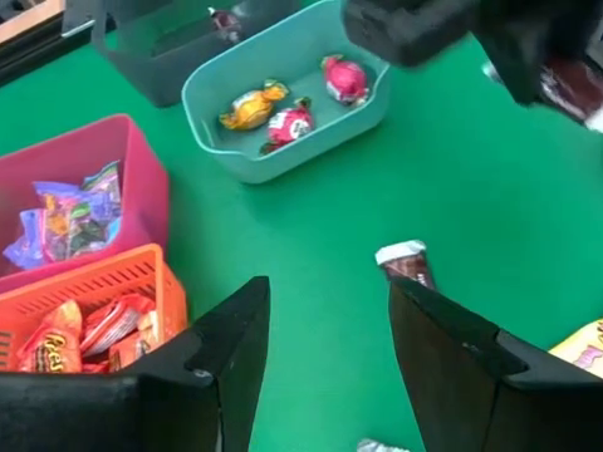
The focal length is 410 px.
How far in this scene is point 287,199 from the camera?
32.1cm

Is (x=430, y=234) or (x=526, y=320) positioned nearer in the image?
(x=526, y=320)

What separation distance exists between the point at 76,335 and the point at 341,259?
0.196 metres

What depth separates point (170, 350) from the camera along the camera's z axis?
2.59 inches

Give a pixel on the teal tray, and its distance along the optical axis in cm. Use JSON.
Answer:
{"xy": [373, 107], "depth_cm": 29.8}

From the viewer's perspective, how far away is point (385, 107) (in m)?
0.308

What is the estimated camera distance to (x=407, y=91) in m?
0.337

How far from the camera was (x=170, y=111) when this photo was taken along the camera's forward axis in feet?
1.340

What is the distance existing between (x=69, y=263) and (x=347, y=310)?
18.7 centimetres

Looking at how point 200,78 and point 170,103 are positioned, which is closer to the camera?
point 200,78

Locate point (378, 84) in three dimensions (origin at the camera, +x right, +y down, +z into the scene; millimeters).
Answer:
(53, -97, 282)

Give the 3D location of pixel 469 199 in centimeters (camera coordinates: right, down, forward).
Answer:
(11.3, -1.8, 28.1)

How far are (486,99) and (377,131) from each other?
0.083 meters

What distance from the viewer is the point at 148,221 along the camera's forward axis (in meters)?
0.305

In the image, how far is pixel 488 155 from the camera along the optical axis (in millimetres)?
292

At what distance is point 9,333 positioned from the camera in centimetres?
28.9

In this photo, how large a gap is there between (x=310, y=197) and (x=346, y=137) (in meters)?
0.054
